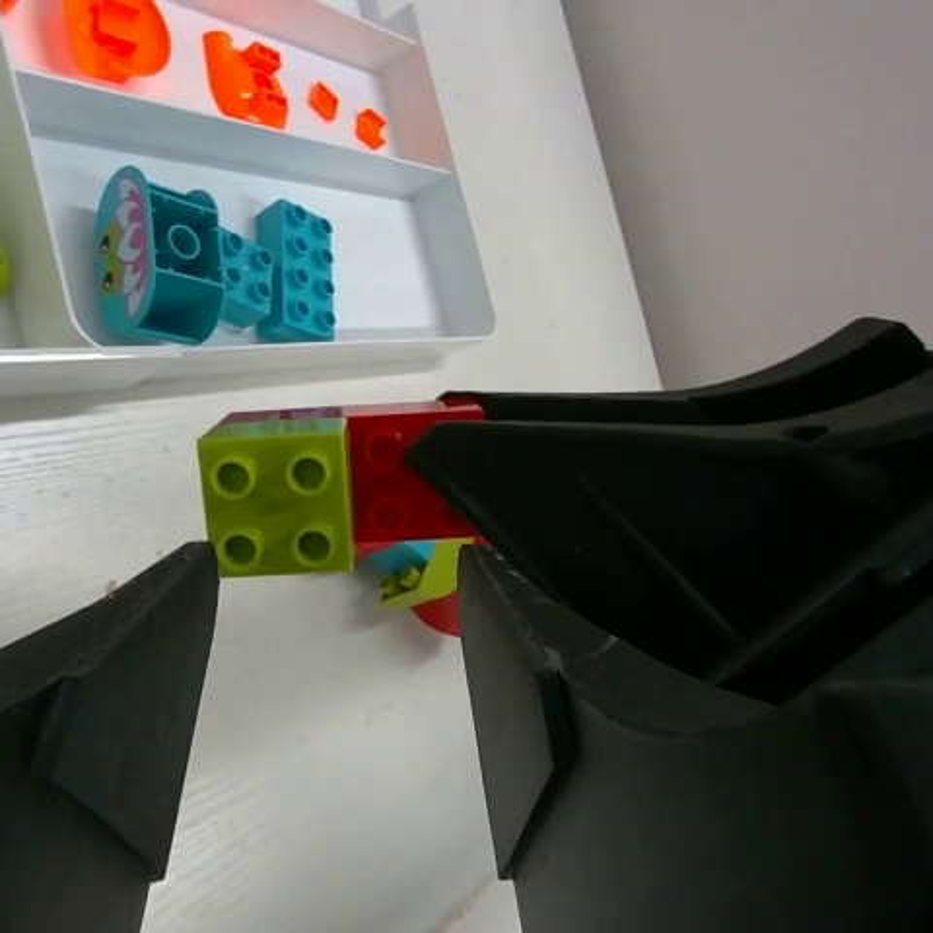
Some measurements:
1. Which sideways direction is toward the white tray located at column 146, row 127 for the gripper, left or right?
left
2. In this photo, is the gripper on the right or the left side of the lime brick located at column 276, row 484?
right
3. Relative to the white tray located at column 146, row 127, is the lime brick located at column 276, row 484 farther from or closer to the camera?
closer
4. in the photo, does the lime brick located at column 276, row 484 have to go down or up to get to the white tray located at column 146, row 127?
up
